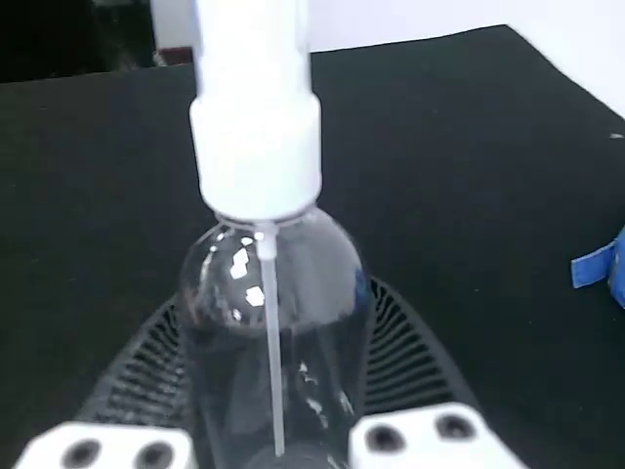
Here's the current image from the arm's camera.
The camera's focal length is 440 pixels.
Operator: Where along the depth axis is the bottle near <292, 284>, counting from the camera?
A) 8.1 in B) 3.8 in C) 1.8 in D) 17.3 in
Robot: B)
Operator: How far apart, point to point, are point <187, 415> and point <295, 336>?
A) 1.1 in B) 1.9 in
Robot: A)
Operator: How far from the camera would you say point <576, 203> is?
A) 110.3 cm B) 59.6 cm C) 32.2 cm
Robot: C)
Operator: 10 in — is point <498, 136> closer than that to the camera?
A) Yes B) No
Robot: B)
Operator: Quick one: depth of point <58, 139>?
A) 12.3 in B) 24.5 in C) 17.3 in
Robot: A)
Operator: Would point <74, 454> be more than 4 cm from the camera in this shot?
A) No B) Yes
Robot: B)
